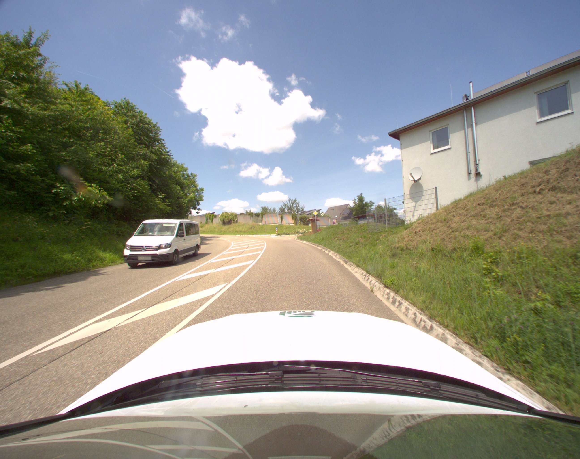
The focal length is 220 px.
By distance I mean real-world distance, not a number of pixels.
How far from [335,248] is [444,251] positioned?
889 centimetres

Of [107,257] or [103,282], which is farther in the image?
[107,257]

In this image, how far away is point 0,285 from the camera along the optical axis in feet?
22.1

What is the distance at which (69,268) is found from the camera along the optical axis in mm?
9173

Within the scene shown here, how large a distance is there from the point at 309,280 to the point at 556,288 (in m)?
4.94

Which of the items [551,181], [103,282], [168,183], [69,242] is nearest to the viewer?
[551,181]

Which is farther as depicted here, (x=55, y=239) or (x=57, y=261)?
(x=55, y=239)

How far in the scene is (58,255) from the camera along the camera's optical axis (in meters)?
9.43

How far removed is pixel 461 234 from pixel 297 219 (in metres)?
56.2

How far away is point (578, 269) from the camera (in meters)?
2.53

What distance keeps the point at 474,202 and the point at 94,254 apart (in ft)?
53.7

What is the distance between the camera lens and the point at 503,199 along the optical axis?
17.1ft

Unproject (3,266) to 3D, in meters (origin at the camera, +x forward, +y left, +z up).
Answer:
(7.35, 9.86, -1.28)

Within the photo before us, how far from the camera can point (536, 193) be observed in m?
4.47

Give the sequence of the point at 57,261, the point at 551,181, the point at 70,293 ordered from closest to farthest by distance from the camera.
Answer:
the point at 551,181, the point at 70,293, the point at 57,261

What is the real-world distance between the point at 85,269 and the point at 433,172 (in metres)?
17.7

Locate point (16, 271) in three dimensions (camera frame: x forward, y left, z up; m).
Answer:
(7.44, 9.52, -1.45)

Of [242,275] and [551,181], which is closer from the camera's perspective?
[551,181]

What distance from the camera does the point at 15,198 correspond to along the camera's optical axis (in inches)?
391

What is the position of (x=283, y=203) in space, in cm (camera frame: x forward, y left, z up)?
(6766, 327, 766)

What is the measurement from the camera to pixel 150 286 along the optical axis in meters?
6.47

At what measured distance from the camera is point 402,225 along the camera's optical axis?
10537mm

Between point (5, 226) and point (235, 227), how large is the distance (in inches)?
2336
